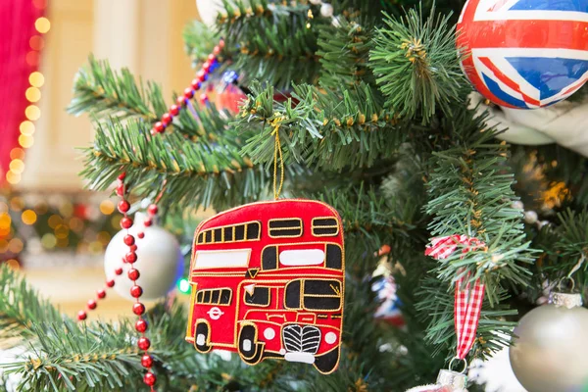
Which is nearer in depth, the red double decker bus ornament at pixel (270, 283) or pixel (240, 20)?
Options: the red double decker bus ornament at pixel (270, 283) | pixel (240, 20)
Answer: the red double decker bus ornament at pixel (270, 283)
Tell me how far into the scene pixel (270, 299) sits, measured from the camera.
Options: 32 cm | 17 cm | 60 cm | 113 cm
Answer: 60 cm
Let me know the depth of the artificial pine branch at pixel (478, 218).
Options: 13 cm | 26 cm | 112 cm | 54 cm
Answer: 54 cm
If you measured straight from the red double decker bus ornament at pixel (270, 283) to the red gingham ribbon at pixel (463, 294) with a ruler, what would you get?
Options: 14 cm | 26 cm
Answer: 14 cm
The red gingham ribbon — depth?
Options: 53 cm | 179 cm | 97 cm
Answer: 53 cm
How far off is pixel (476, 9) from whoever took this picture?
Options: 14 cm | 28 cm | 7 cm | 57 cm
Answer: 57 cm
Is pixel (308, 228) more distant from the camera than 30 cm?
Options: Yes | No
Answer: Yes
